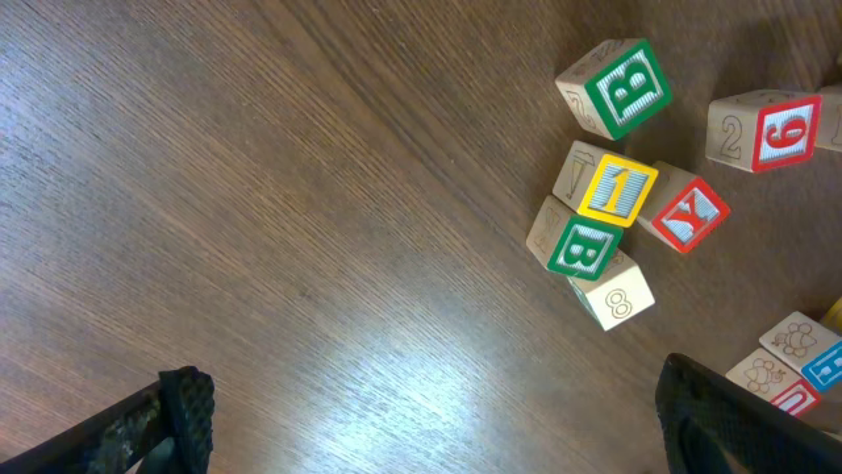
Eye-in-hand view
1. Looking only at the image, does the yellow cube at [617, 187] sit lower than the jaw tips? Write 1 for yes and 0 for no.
0
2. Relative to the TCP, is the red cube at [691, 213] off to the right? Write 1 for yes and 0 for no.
1
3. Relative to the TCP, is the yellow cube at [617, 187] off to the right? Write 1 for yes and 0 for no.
1
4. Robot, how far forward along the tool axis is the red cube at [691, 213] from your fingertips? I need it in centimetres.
11.7 centimetres
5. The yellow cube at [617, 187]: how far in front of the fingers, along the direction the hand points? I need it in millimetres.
113 millimetres
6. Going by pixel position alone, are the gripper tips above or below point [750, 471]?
above
